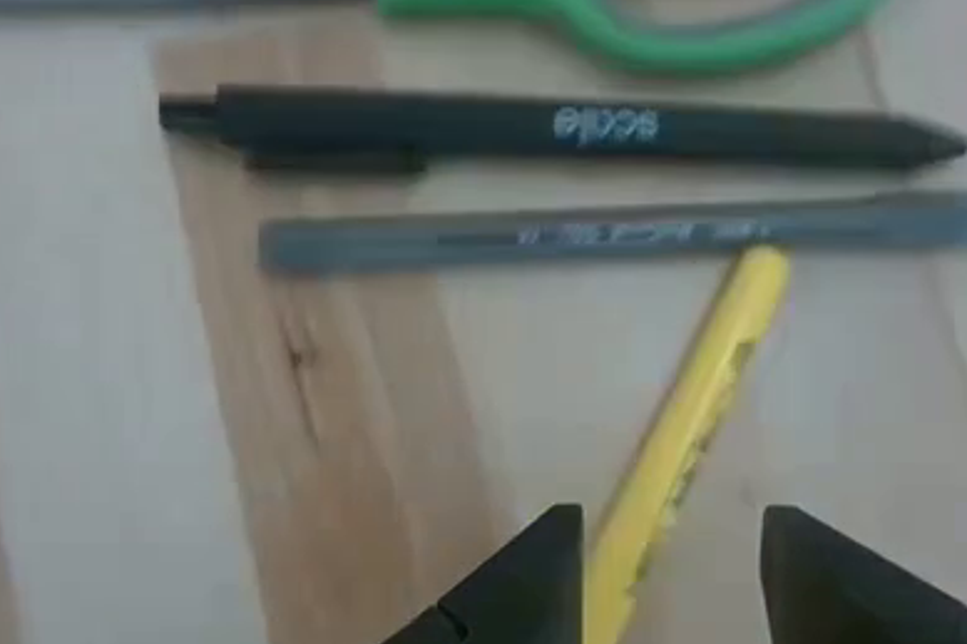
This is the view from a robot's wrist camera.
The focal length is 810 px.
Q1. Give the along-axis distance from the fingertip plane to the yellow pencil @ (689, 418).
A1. around 3.3 cm

